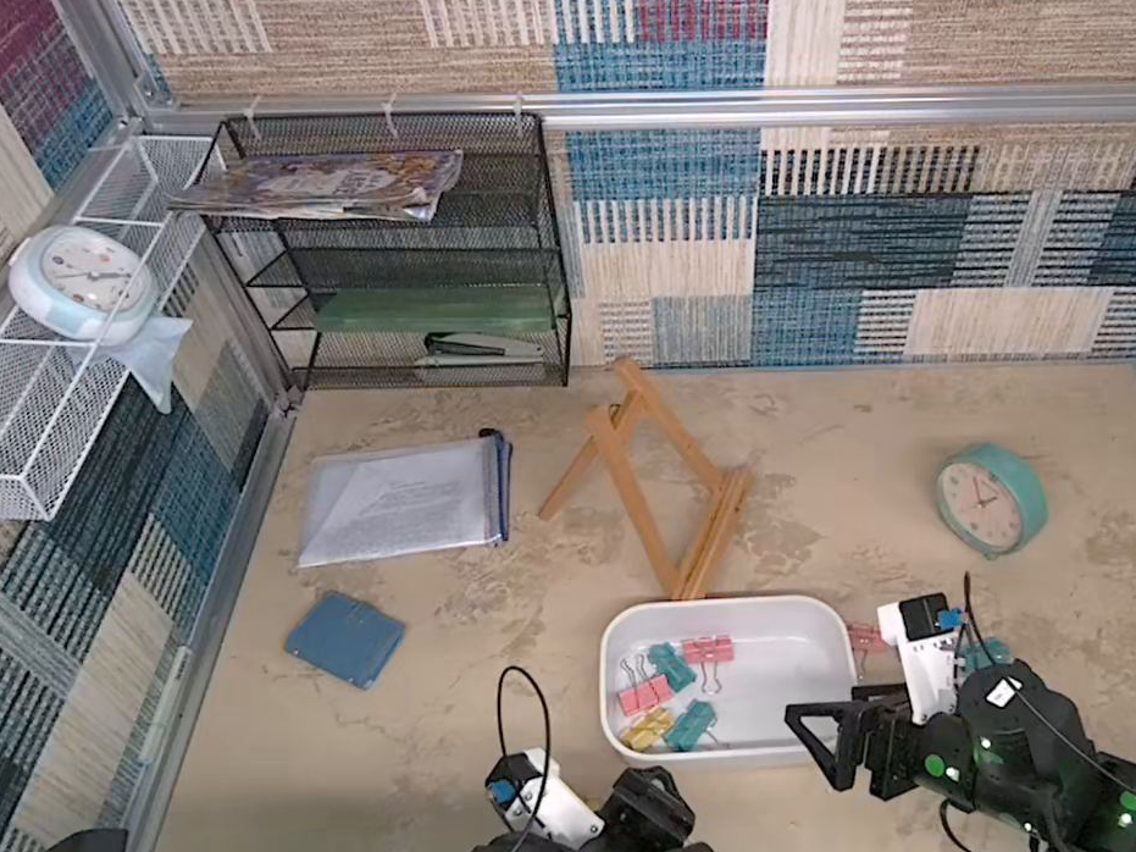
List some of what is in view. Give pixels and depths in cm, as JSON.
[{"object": "clear zip document pouch", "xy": [454, 493], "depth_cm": 108.9}, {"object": "green folder on shelf", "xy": [494, 310], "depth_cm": 102.5}, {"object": "black wire mesh shelf", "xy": [445, 297], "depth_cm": 115.0}, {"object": "magazine on shelf top", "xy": [308, 184], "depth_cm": 89.1}]
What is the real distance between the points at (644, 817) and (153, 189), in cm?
78.3
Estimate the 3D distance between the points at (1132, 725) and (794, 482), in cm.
44.0
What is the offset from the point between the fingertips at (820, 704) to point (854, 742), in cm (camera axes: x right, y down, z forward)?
1.1, 0.1, -10.1
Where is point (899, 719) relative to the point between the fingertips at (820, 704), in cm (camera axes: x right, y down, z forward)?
4.3, -1.6, -10.2
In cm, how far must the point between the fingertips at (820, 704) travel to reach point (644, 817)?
18.0
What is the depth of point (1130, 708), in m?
0.928
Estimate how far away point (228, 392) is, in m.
1.149
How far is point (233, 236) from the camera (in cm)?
107.7
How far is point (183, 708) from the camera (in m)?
0.992
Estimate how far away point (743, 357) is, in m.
1.252
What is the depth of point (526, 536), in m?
1.067
